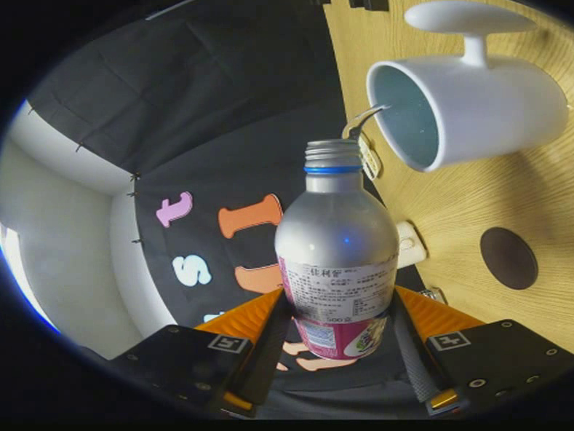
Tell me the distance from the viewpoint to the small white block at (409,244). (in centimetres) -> 39 centimetres
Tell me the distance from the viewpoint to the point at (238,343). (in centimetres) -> 8 centimetres
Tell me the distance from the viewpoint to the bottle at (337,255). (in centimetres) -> 9 centimetres
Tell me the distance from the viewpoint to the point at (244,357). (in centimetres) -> 7 centimetres
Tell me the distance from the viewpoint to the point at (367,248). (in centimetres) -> 9 centimetres
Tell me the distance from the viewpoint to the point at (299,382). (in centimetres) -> 80 centimetres
